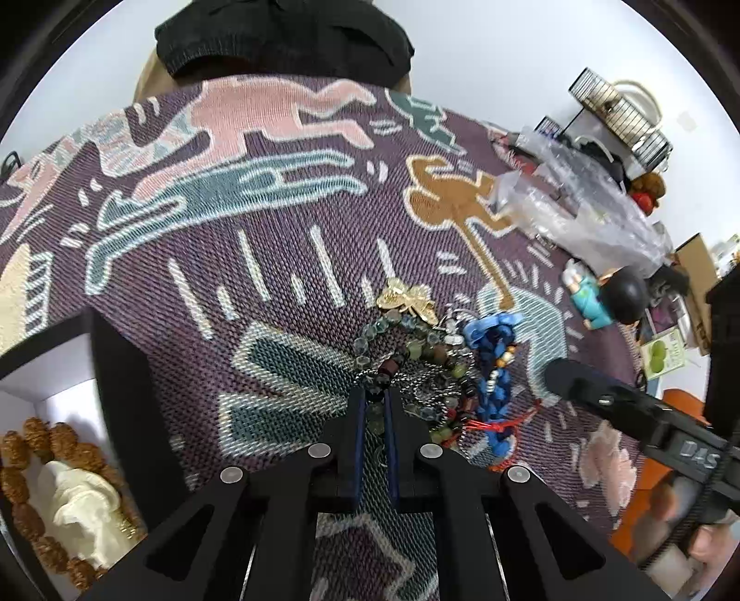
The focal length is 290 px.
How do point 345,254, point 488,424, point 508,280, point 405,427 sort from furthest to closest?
point 508,280 > point 345,254 > point 488,424 > point 405,427

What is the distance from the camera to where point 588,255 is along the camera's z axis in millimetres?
238

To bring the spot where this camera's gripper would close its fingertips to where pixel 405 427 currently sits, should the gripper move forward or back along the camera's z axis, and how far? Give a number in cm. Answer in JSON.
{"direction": "back", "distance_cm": 3.6}

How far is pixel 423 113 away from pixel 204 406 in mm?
404

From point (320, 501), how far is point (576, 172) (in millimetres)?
458

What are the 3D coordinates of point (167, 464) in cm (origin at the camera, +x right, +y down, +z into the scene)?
(-8.5, 6.0, 8.5)

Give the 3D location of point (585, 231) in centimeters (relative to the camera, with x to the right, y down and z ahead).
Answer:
(22.4, -9.5, 22.7)

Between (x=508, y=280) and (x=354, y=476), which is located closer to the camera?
(x=354, y=476)

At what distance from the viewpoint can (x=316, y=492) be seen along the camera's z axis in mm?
67

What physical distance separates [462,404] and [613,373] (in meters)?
0.249

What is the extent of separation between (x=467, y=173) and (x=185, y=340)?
323mm

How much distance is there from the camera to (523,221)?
257 millimetres

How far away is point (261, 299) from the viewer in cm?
14.8

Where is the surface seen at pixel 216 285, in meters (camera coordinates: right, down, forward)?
(-0.088, -0.020, 0.143)

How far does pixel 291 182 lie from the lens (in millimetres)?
192

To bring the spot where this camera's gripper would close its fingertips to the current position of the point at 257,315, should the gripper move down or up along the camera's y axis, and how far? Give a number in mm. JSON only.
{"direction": "up", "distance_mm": 38}

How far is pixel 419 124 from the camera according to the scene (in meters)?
0.301

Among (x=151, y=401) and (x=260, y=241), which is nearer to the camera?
(x=151, y=401)

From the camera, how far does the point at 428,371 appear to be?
0.537 ft

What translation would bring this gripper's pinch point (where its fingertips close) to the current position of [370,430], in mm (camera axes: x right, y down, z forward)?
(-1, 20, 5)

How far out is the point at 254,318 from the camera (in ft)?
0.468

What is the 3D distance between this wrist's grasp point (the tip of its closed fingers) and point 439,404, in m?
0.045

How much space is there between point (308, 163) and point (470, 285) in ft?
0.541

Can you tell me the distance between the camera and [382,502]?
0.124 m

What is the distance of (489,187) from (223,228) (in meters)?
0.286

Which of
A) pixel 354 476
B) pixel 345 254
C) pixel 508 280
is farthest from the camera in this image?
pixel 508 280

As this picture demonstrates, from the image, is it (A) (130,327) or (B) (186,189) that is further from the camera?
(B) (186,189)
